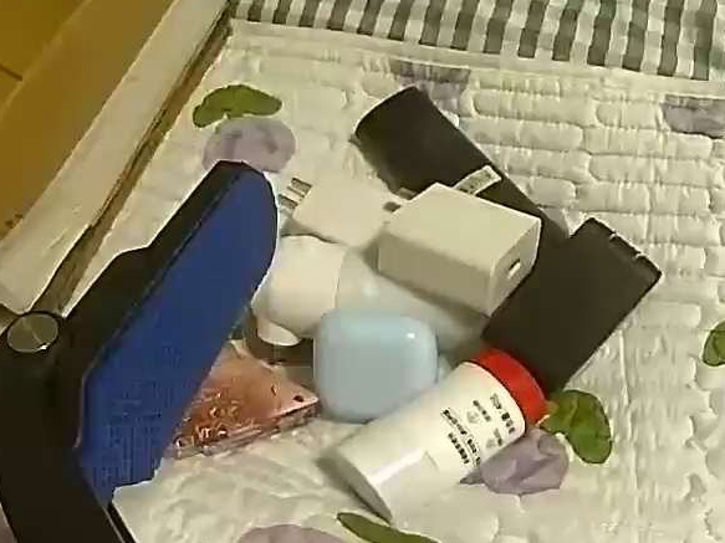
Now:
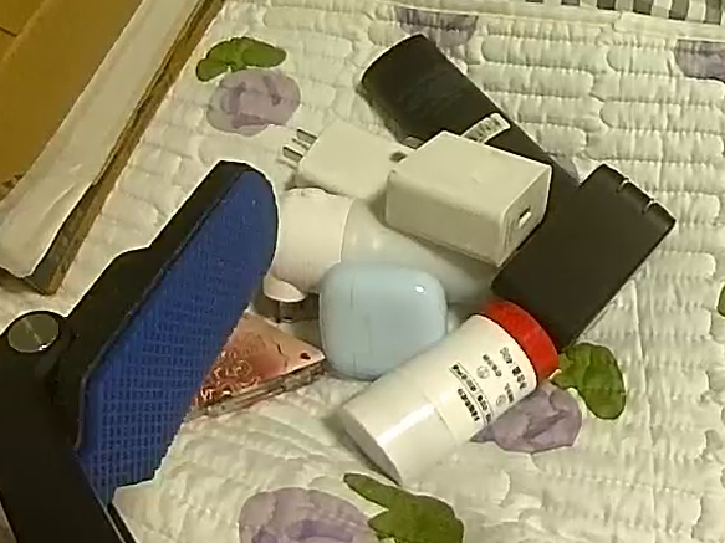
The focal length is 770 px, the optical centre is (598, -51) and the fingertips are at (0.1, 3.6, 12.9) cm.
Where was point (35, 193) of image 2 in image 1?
[34, 233]
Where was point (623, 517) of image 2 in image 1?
out of view
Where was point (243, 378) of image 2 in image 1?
[237, 418]
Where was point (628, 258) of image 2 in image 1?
[616, 308]
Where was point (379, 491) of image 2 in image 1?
[371, 529]
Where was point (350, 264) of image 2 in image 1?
[343, 310]
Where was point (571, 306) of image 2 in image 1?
[559, 354]
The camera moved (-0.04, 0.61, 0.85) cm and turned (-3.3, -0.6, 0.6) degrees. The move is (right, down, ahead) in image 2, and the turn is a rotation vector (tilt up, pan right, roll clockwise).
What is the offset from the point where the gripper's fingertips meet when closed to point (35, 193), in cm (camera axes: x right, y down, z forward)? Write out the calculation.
Same point in image 1: (34, 233)
Lens distortion: too large to triangulate
Estimated depth ~ 23.4 cm
Right of the camera ~ -22.4 cm
Down from the camera ~ 9.7 cm
From the fingertips = (right, down, depth) - fingertips = (-22.4, 9.7, 23.4) - (0.1, 3.6, 12.9) = (-22.5, 6.1, 10.5) cm
Would the fingertips close on that exact spot? no
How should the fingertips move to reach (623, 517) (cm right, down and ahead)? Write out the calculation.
Same point in image 1: out of view, so can't triangulate
Estimated depth ~ 19.9 cm
Right of the camera ~ 0.8 cm
Down from the camera ~ 18.4 cm
From the fingertips = (right, down, depth) - fingertips = (0.8, 18.4, 19.9) - (0.1, 3.6, 12.9) = (0.7, 14.8, 7.0) cm
Would the fingertips close on that exact spot? no
